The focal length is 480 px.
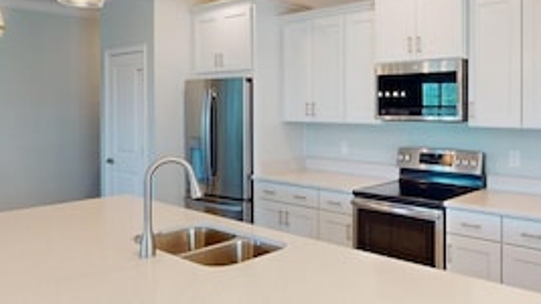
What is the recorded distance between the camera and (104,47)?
17.7 feet

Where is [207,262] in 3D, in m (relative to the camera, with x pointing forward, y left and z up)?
(2.31, 0.23, -0.48)

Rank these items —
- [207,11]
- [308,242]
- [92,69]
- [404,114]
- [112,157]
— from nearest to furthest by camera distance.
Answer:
[308,242]
[404,114]
[207,11]
[112,157]
[92,69]

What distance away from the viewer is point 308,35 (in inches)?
161

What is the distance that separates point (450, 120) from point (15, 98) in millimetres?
4958

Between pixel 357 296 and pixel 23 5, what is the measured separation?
5.72 metres

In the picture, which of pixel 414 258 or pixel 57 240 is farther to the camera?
pixel 414 258

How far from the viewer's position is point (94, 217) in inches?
108

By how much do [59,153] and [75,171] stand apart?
29 centimetres

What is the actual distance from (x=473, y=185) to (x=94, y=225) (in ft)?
7.57

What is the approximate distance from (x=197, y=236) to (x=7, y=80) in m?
4.41

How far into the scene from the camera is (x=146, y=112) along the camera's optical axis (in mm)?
4837

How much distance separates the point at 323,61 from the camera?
157 inches

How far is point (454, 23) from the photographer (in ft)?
9.48

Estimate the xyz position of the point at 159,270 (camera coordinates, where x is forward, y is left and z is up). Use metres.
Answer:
(1.84, 0.35, -0.40)

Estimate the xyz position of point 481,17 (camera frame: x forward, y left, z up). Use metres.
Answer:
(2.80, -1.37, 0.87)

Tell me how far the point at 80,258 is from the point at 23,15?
482 centimetres

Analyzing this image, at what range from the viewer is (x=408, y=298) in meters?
1.41

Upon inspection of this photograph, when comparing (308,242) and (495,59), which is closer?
(308,242)

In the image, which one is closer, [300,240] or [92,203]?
[300,240]

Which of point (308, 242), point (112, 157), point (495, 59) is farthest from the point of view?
point (112, 157)

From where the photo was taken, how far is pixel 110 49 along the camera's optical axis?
5.30 meters

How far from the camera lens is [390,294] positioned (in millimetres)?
1456
